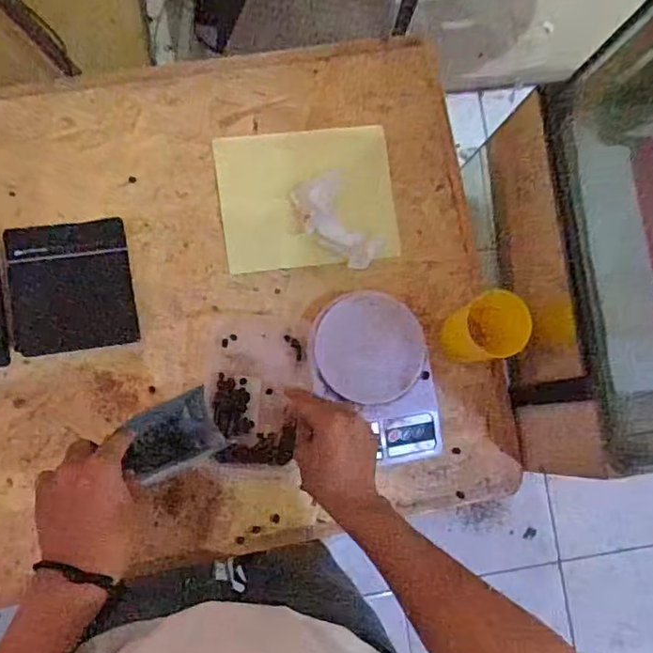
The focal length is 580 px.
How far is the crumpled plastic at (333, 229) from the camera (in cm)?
69.5
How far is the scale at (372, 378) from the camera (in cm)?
66.9
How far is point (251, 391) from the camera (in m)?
0.660
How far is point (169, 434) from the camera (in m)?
0.570
